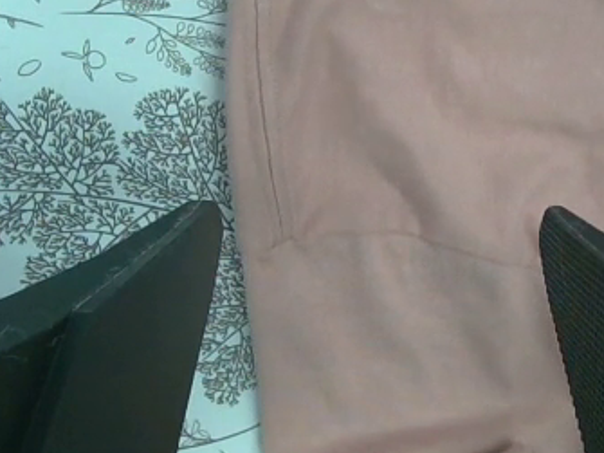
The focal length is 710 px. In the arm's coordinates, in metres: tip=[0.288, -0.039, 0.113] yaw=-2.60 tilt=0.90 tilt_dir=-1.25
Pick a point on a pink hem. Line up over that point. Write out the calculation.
Pink hem: pixel (431, 249)
Going straight down, the gripper lands at: (304, 188)
Error right in the picture ≈ 0.046 m
Error up in the picture ≈ -0.023 m
Picture right, in the arm's axes = (cos(yaw), sin(yaw)) = (cos(-2.60), sin(-2.60)) = (-0.857, -0.516)
Picture up, in the arm's axes = (-sin(yaw), cos(yaw)) = (0.516, -0.857)
Move = error right × picture right + error up × picture up = 0.046 × (-0.857, -0.516) + (-0.023) × (0.516, -0.857) = (-0.051, -0.004) m
Goal = tip + move = (0.288, -0.039) + (-0.051, -0.004) = (0.237, -0.043) m
Distance to move = √((-0.051)² + (-0.004)²) = 0.051 m
Lined up to begin with (within 0.02 m)? 0.051 ≥ 0.02, so no
